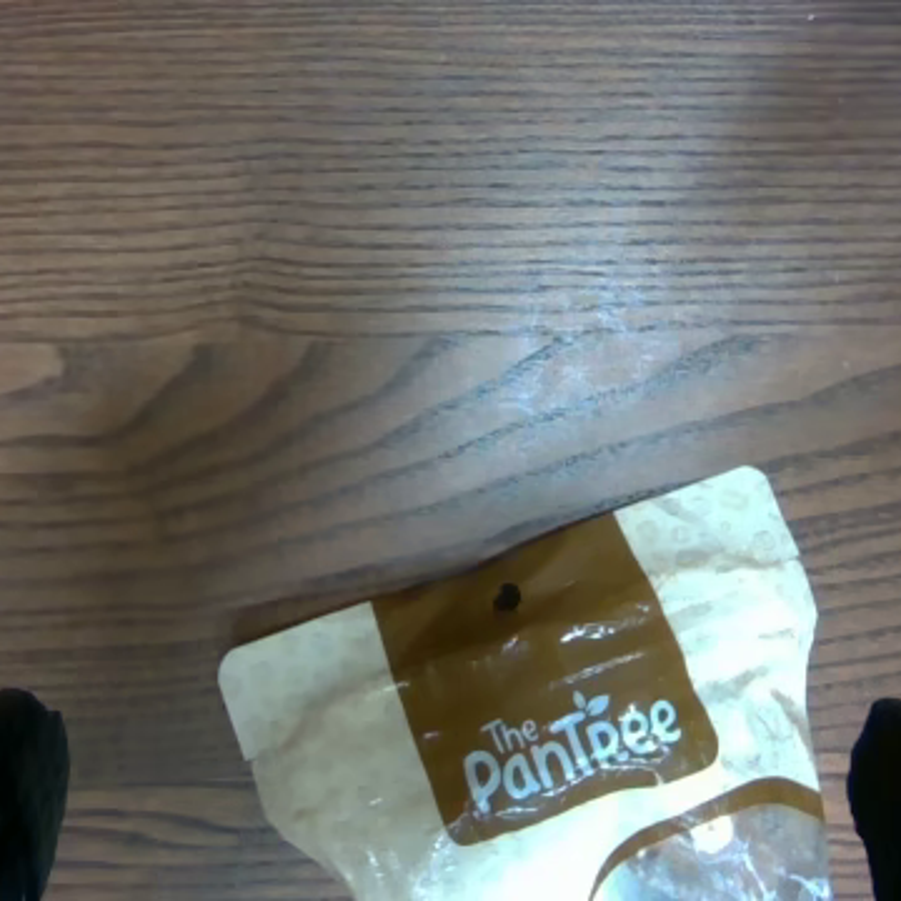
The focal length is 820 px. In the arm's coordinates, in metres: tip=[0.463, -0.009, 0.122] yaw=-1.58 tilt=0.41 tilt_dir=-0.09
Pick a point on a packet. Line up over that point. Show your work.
Packet: at (524, 729)
Going straight down, the gripper lands at: (420, 556)
Error right in the picture ≈ 0.025 m
Error up in the picture ≈ -0.039 m
Picture right, in the arm's axes = (cos(yaw), sin(yaw)) = (cos(-1.58), sin(-1.58)) = (-0.009, -1.000)
Picture up, in the arm's axes = (-sin(yaw), cos(yaw)) = (1.000, -0.009)
Move = error right × picture right + error up × picture up = 0.025 × (-0.009, -1.000) + (-0.039) × (1.000, -0.009) = (-0.039, -0.025) m
Goal = tip + move = (0.463, -0.009) + (-0.039, -0.025) = (0.424, -0.034) m
Distance to move = √((-0.039)² + (-0.025)²) = 0.046 m
Already lined up (within 0.02 m)? 0.046 ≥ 0.02, so no
